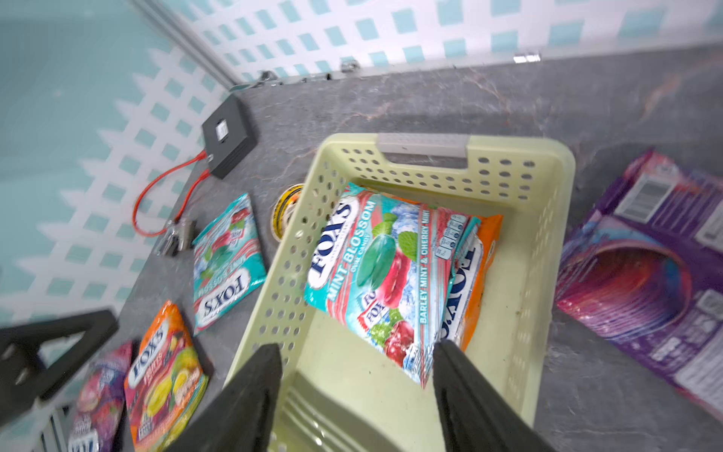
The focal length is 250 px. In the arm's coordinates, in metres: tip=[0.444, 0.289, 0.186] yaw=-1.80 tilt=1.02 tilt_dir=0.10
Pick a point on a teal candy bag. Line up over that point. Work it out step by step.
Teal candy bag: pixel (229, 270)
Spot straight below the gripper: (440, 361)
Gap right in the picture ~ -0.278 m
Gap up in the picture ~ 0.105 m
Picture right, in the arm's axes = (cos(yaw), sin(yaw)) = (cos(-1.80), sin(-1.80)) = (-0.227, -0.974)
Picture up, in the arm's axes = (-sin(yaw), cos(yaw)) = (0.974, -0.227)
Move = gap right * picture right + gap up * picture up = -0.278 * (-0.227, -0.974) + 0.105 * (0.974, -0.227) = (0.165, 0.247) m
Goal = tip + move = (0.444, 0.289) + (0.165, 0.247) = (0.609, 0.536) m
Distance to move = sqrt(0.165**2 + 0.247**2) = 0.297 m
Already lined up (within 0.02 m)? 0.297 >= 0.02, so no
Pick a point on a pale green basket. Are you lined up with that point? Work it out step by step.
Pale green basket: pixel (350, 403)
Spot straight below the gripper: (440, 361)
Gap right in the picture ~ -0.091 m
Gap up in the picture ~ -0.036 m
Picture right, in the arm's axes = (cos(yaw), sin(yaw)) = (cos(-1.80), sin(-1.80)) = (-0.227, -0.974)
Picture up, in the arm's axes = (-sin(yaw), cos(yaw)) = (0.974, -0.227)
Move = gap right * picture right + gap up * picture up = -0.091 * (-0.227, -0.974) + (-0.036) * (0.974, -0.227) = (-0.014, 0.097) m
Goal = tip + move = (0.444, 0.289) + (-0.014, 0.097) = (0.430, 0.386) m
Distance to move = sqrt((-0.014)**2 + 0.097**2) = 0.098 m
Lined up (within 0.02 m)? 0.098 >= 0.02, so no
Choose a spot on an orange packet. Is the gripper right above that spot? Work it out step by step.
Orange packet: pixel (164, 385)
Spot straight below the gripper: (440, 361)
Gap right in the picture ~ -0.376 m
Gap up in the picture ~ -0.033 m
Picture right, in the arm's axes = (cos(yaw), sin(yaw)) = (cos(-1.80), sin(-1.80)) = (-0.227, -0.974)
Picture up, in the arm's axes = (-sin(yaw), cos(yaw)) = (0.974, -0.227)
Move = gap right * picture right + gap up * picture up = -0.376 * (-0.227, -0.974) + (-0.033) * (0.974, -0.227) = (0.053, 0.374) m
Goal = tip + move = (0.444, 0.289) + (0.053, 0.374) = (0.497, 0.663) m
Distance to move = sqrt(0.053**2 + 0.374**2) = 0.378 m
Lined up (within 0.02 m)? 0.378 >= 0.02, so no
